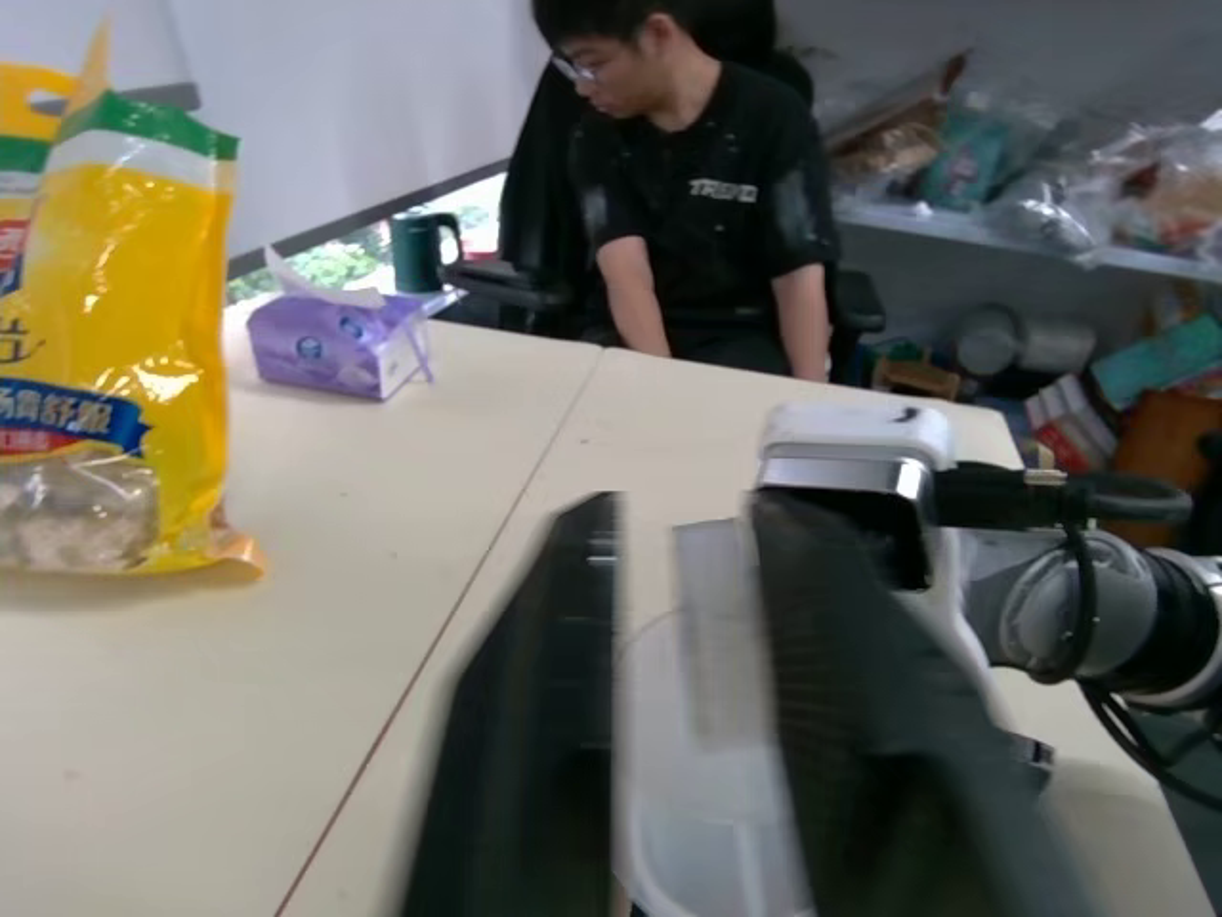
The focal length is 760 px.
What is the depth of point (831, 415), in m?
0.19
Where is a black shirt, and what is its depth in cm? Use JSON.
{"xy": [728, 199], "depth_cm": 104.6}
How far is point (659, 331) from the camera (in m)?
1.10
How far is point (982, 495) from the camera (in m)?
0.17
